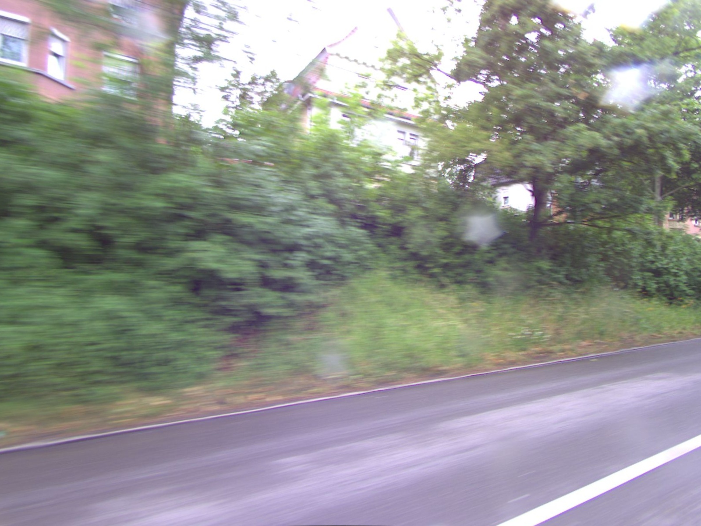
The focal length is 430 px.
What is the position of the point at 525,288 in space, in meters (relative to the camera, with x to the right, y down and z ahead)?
(4.52, 0.62, 11.22)

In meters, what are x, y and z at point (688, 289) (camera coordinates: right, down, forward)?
(11.27, 0.86, 14.66)

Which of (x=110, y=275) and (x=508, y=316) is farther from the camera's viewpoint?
(x=508, y=316)

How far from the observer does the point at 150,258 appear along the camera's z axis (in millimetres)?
5831

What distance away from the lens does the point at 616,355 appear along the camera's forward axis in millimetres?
9009

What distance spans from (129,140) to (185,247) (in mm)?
1558

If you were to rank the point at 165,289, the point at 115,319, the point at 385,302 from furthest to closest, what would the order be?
the point at 385,302
the point at 165,289
the point at 115,319

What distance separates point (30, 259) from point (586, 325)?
11.2 m

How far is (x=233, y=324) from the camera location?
22.0ft

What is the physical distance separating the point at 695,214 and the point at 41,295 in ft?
78.7

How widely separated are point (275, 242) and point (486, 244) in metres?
6.46

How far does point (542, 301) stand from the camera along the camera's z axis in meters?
11.1

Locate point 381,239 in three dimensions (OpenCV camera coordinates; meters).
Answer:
(0.76, -0.55, 10.57)

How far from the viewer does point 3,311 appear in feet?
15.2

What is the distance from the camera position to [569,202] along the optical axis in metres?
9.63

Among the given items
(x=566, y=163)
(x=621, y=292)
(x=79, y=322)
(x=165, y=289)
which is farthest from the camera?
(x=621, y=292)

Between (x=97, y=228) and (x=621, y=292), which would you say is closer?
(x=97, y=228)

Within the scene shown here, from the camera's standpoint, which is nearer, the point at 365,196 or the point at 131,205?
the point at 131,205

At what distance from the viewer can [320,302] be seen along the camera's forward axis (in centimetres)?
805

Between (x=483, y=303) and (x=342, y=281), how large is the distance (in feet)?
10.8

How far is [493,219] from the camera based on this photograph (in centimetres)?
1343

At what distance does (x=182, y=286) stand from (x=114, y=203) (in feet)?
4.56

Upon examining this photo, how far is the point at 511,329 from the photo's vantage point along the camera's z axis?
9177 mm
